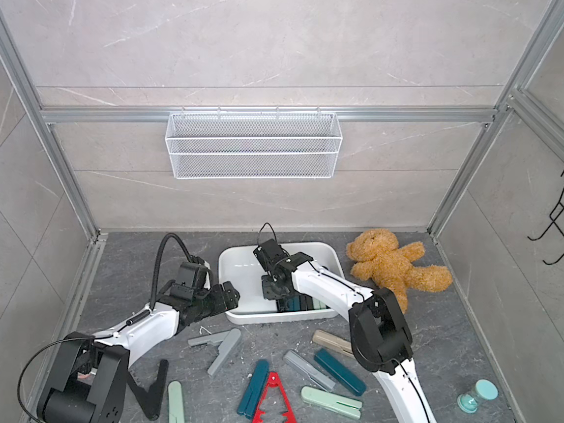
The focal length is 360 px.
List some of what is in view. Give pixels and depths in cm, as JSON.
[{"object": "grey closed pliers", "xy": [316, 375], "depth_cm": 87.4}, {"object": "brown teddy bear", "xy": [377, 253], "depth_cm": 107.7}, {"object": "red open pliers", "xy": [273, 380], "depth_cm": 87.5}, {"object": "teal closed pliers", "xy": [250, 404], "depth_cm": 84.2}, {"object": "green sand timer", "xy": [484, 389], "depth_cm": 79.3}, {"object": "grey open pliers", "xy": [226, 341], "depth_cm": 94.8}]
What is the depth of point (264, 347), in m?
0.959
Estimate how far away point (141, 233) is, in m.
1.232
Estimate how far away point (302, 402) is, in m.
0.863
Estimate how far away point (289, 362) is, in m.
0.901
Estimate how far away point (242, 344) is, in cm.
96.7
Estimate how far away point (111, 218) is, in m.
1.229
